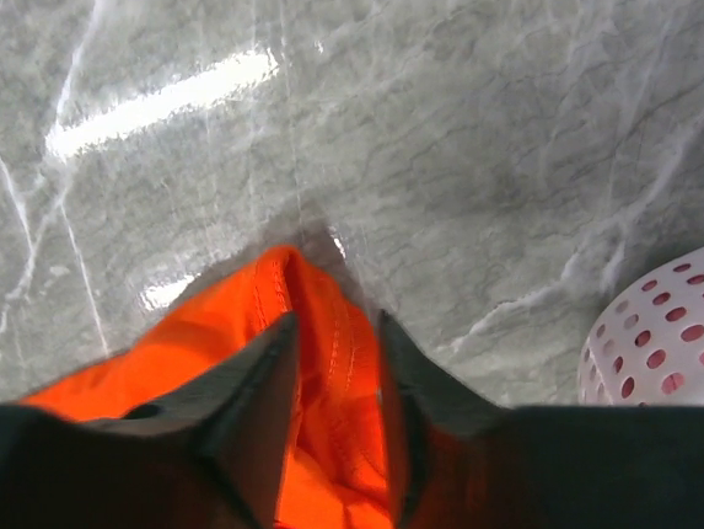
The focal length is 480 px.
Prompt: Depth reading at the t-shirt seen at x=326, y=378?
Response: 19.7 centimetres.

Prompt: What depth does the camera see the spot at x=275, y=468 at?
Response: 10.3 centimetres.

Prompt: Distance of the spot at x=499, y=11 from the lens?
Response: 15.0 centimetres.

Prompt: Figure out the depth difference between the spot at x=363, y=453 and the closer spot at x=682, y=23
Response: 7.6 centimetres.

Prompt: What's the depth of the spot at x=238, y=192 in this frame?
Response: 18.5 centimetres.

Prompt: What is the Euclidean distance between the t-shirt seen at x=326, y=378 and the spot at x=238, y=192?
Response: 8.2 centimetres.

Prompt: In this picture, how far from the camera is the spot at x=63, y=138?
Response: 18.3 centimetres.

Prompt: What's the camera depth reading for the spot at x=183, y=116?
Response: 17.4 centimetres.

